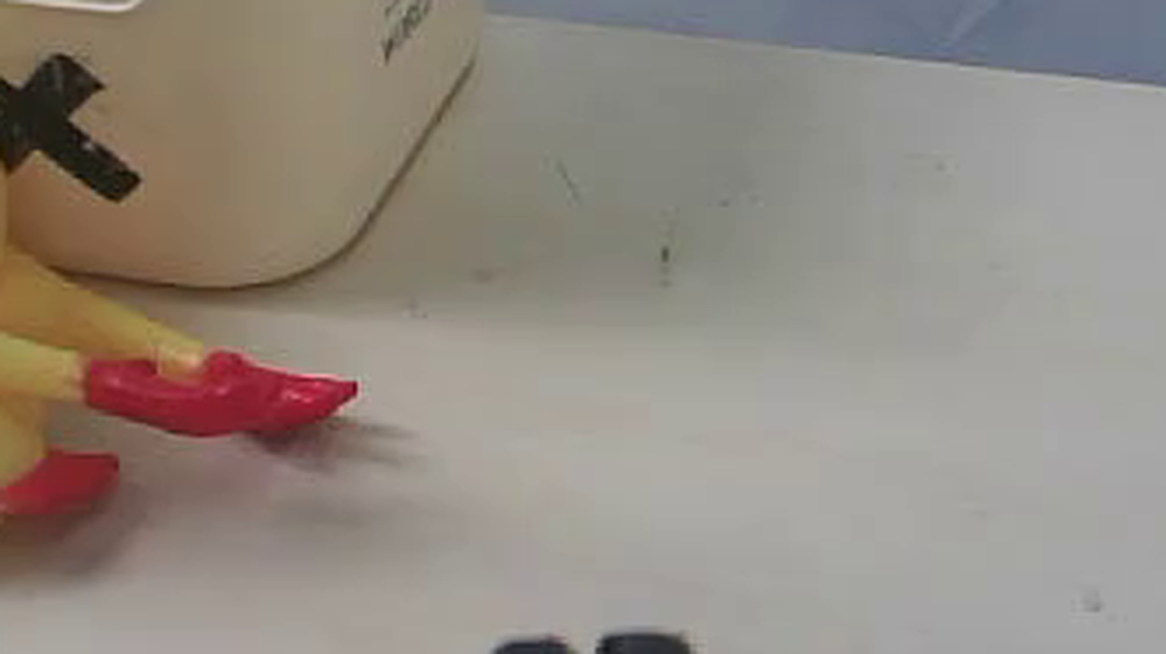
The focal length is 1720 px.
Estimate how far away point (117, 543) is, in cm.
41.8
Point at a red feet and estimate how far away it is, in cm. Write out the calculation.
Location: (232, 393)
Endpoints: (85, 395), (351, 395)
Size in pixels = 351 - 85 = 266 px
Real size ~ 6.9 cm
Depth = focal length * real size / size in pixels = 1720 * 6.9 / 266 = 44.6 cm
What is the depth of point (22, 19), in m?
0.467
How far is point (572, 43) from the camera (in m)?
0.691
